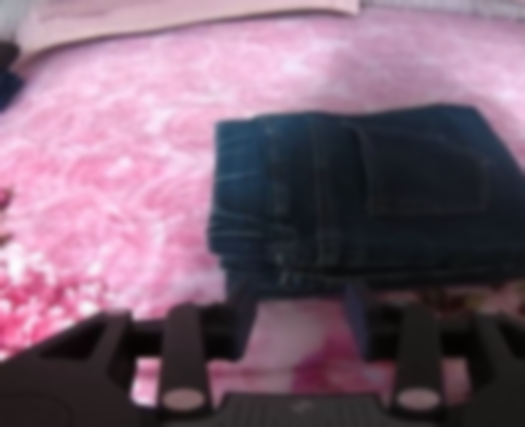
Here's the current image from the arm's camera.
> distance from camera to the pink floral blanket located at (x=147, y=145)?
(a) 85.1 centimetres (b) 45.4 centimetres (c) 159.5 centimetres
b
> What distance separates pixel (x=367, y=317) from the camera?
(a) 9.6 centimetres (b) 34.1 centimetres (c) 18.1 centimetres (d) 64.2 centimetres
a
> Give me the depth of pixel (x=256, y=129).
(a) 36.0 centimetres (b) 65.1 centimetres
a
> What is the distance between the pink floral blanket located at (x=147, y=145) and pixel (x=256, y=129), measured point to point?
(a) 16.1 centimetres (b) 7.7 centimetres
a
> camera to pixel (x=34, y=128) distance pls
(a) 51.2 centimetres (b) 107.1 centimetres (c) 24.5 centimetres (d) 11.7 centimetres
a
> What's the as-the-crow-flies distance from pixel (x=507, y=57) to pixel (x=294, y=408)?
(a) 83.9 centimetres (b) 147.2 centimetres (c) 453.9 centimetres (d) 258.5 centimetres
a
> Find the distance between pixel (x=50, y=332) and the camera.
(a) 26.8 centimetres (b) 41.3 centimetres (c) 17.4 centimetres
a
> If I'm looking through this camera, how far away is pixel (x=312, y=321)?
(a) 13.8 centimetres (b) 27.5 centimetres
b
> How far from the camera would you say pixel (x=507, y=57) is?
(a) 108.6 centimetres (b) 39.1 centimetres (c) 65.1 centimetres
c
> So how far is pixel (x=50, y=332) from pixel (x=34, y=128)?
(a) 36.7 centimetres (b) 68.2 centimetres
a
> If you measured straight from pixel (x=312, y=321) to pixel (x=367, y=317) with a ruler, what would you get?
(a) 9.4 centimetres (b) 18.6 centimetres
b
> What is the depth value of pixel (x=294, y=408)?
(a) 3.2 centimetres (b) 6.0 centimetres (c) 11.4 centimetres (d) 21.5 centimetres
b
